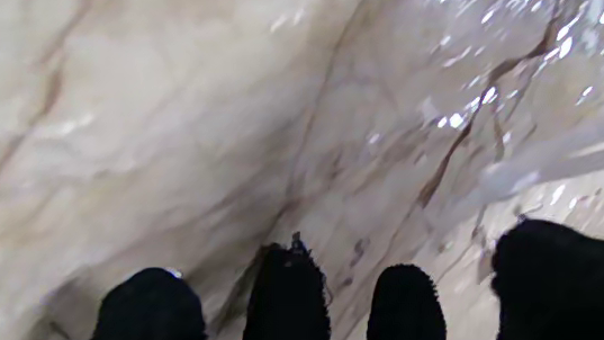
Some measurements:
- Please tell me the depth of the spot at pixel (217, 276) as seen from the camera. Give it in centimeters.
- The range from the camera to the spot at pixel (217, 276) is 14.2 cm.
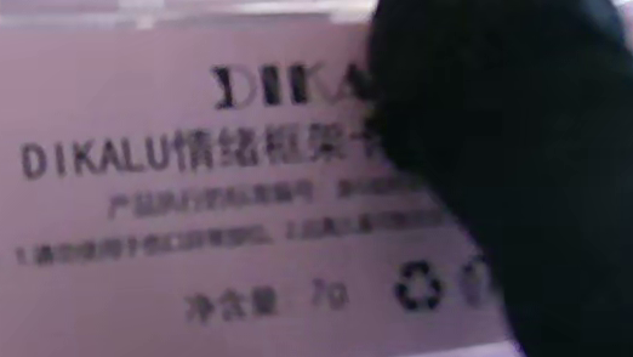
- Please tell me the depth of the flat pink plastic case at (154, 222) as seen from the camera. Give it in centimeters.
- The range from the camera to the flat pink plastic case at (154, 222) is 8.0 cm.
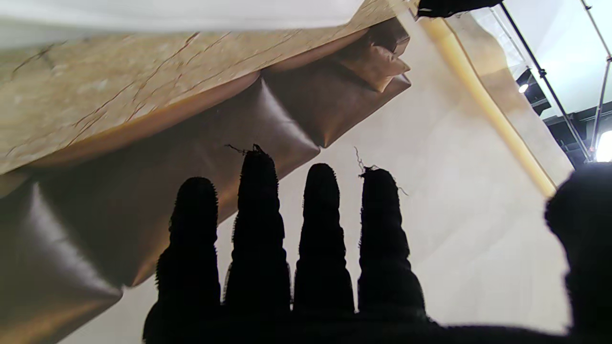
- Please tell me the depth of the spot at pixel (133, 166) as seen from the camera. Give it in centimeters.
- The range from the camera to the spot at pixel (133, 166) is 39.8 cm.
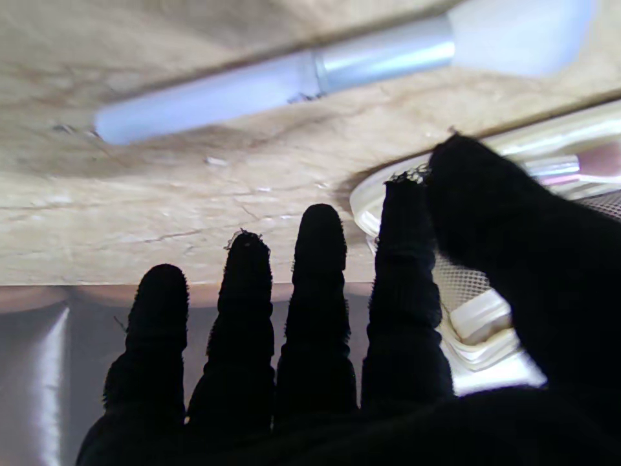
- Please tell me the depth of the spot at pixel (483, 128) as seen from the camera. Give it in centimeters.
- The range from the camera to the spot at pixel (483, 128) is 18.0 cm.
